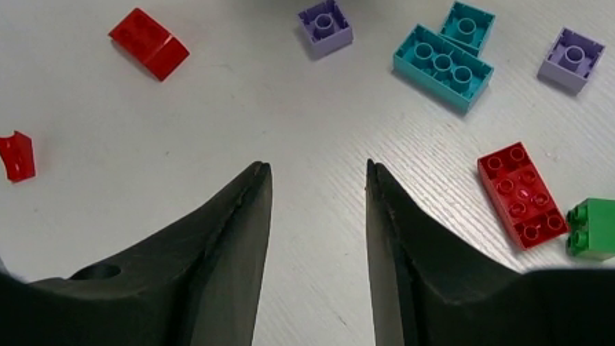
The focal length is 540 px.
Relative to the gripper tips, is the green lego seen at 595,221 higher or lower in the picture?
lower
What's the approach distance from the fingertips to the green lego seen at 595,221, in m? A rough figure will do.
approximately 0.07 metres
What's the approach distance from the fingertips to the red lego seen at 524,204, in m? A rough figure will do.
approximately 0.09 metres
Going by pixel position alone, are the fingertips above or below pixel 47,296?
above
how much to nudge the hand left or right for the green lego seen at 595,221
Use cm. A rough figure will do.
16 centimetres to the right
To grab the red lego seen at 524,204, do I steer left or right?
right
